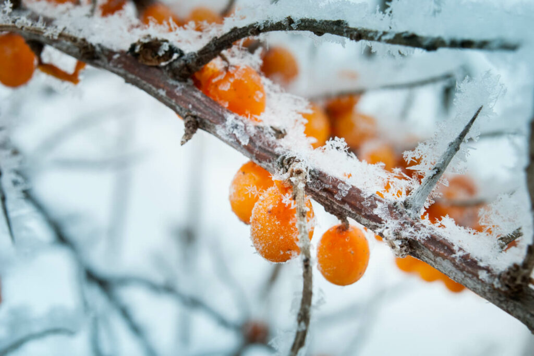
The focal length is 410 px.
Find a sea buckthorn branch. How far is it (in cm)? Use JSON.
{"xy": [332, 29], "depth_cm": 4.5}
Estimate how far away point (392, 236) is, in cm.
4.5
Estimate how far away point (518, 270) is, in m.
0.037
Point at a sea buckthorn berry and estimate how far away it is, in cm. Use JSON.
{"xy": [277, 225], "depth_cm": 4.8}
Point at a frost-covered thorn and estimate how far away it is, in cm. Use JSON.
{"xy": [437, 171], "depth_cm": 4.5}
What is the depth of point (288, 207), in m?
0.049
